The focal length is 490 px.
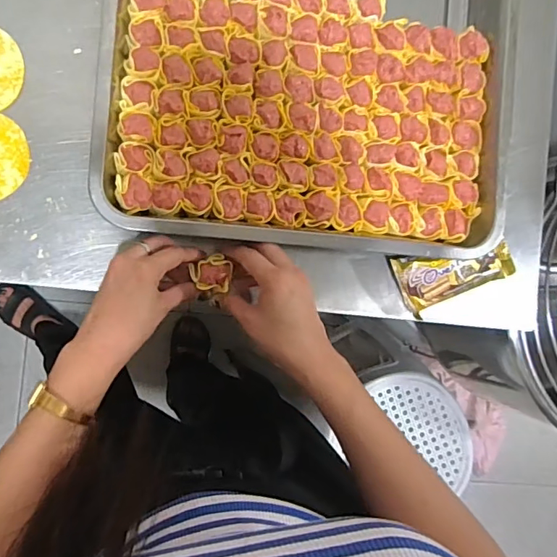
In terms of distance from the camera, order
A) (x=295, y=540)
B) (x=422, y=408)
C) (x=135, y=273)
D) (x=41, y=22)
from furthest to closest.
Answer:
1. (x=422, y=408)
2. (x=41, y=22)
3. (x=135, y=273)
4. (x=295, y=540)

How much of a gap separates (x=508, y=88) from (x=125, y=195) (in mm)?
383

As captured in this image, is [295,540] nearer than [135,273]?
Yes

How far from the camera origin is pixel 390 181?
1.624ft

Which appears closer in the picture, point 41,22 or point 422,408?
point 41,22

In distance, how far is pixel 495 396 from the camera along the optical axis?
117.2 cm

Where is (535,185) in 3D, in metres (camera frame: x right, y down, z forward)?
(0.274, -0.103, 0.576)

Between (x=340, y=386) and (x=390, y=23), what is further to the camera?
(x=390, y=23)

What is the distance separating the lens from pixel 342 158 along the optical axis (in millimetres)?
485

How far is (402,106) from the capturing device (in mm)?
501

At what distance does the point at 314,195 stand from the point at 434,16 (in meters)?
0.250

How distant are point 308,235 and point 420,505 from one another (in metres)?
0.235

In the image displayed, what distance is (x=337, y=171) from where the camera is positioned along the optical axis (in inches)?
19.13

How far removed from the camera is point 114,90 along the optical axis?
42.5 cm

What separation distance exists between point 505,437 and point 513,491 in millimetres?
154

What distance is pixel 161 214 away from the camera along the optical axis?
17.58 inches

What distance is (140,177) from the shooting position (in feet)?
1.422

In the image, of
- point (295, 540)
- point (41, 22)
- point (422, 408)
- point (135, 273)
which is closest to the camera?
point (295, 540)

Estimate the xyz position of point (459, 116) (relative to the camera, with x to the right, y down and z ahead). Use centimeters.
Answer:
(17.5, -16.1, 51.2)

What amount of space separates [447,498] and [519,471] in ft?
4.160

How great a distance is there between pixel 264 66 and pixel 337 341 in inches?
40.09

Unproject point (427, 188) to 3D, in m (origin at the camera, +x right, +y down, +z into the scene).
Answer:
(0.140, -0.088, 0.498)

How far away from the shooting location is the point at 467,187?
515 mm
